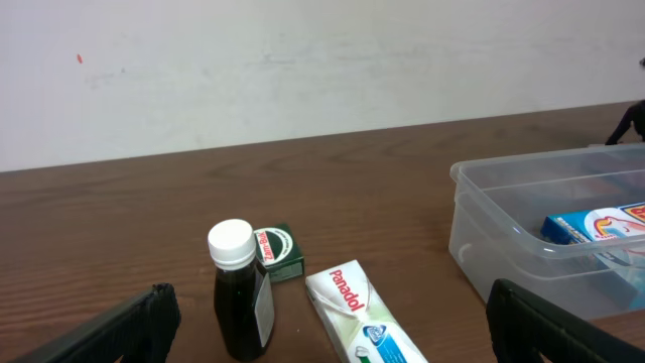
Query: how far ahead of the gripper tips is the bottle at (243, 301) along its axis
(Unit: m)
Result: The bottle at (243, 301): 0.091m.
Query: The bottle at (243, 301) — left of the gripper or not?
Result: yes
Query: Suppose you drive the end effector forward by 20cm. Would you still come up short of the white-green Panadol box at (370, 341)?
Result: no
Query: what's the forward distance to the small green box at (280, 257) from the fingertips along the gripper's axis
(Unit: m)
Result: Approx. 0.179m.
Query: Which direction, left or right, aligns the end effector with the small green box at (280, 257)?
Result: From what I can see, left.
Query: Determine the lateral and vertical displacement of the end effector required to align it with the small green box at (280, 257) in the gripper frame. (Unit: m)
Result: In the tool frame, pointing the fingers straight at the small green box at (280, 257) calls for a shift of 0.042m to the left and 0.130m down.
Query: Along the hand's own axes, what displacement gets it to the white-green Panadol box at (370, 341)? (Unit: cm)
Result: Go 3.2cm to the right, 13.0cm down and 8.7cm forward.
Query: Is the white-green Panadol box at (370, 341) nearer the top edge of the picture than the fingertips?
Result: No.
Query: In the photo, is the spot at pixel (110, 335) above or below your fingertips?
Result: The spot at pixel (110, 335) appears below the fingertips in the photo.
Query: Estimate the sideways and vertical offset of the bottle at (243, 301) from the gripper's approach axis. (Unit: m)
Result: The sideways and vertical offset from the gripper's axis to the bottle at (243, 301) is 0.054m to the left and 0.096m down.
